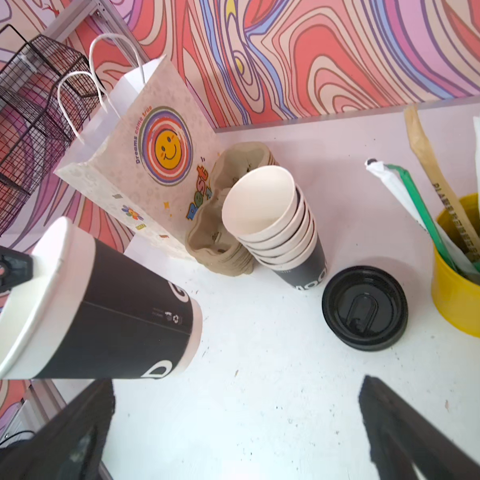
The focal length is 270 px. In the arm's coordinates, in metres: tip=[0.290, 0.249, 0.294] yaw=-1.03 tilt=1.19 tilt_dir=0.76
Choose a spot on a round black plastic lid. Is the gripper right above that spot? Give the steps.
Round black plastic lid: pixel (364, 308)
Going straight down, the gripper lands at: (361, 444)
Error right in the image ≈ 0.042 m
Error up in the image ≈ 0.124 m
Image right, in the arm's axes = (cos(yaw), sin(yaw)) = (cos(-1.03), sin(-1.03)) = (0.515, -0.857)
Image up, in the arm's axes = (-sin(yaw), cos(yaw)) = (0.857, 0.515)
Move = error right × image right + error up × image up = 0.042 × (0.515, -0.857) + 0.124 × (0.857, 0.515) = (0.128, 0.028) m
New position = tip + move = (0.290, 0.249) + (0.128, 0.028) = (0.418, 0.277) m
Distance to move = √(0.128² + 0.028²) = 0.131 m
Lined up (within 0.02 m)? 0.131 ≥ 0.02, so no
